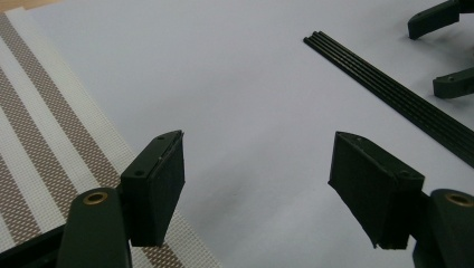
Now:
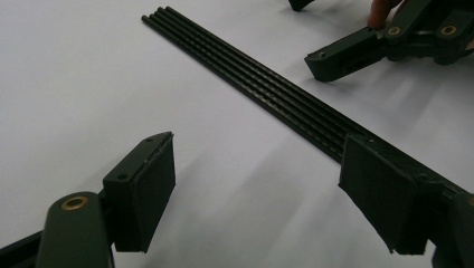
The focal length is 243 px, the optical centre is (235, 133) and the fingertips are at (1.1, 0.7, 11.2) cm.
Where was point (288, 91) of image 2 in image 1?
[417, 101]
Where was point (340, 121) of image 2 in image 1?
[460, 128]
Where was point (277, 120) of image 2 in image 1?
[409, 121]
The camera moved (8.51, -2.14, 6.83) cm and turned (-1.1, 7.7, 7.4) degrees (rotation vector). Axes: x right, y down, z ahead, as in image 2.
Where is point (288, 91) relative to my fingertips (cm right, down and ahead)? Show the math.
Same point in image 1: (417, 101)
Lens distortion: small
Corrected for the turn = (417, 101) rotated by (1.1, -7.7, -7.4) degrees = (366, 80)
Parallax in x = 366 - 288 = 78 px
Pixels from centre = 366 - 235 = 131 px
Depth = (focal length * move right - pixels from centre * move ahead) / parallax = (243 * 8.51 - 131 * 6.83) / 78 = (2067.93 - 894.73) / 78 = 1173.2 / 78 = 15.0 cm
Right of the camera = (x - centre x) * depth / focal length = (288 - 235) * 15.0 / 243 = 3.3 cm
Down from the camera = (y - centre y) * depth / focal length = (91 - 133) * 15.0 / 243 = -2.6 cm
Offset = (right, down, depth) - fingertips = (3.3, -2.6, 15.0) - (1.1, 0.7, 11.2) = (2.2, -3.3, 3.8) cm
Between the fingers? no
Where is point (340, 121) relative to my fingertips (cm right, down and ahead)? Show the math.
Same point in image 1: (460, 128)
Lens distortion: small
Corrected for the turn = (460, 128) rotated by (1.1, -7.7, -7.4) degrees = (404, 100)
Parallax in x = 404 - 340 = 64 px
Pixels from centre = 404 - 235 = 169 px
Depth = (focal length * move right - pixels from centre * move ahead) / parallax = (243 * 8.51 - 169 * 6.83) / 64 = (2067.93 - 1154.27) / 64 = 913.66 / 64 = 14.3 cm
Right of the camera = (x - centre x) * depth / focal length = (340 - 235) * 14.3 / 243 = 6.2 cm
Down from the camera = (y - centre y) * depth / focal length = (121 - 133) * 14.3 / 243 = -0.7 cm
Offset = (right, down, depth) - fingertips = (6.2, -0.7, 14.3) - (1.1, 0.7, 11.2) = (5.1, -1.4, 3.1) cm
Between the fingers? no
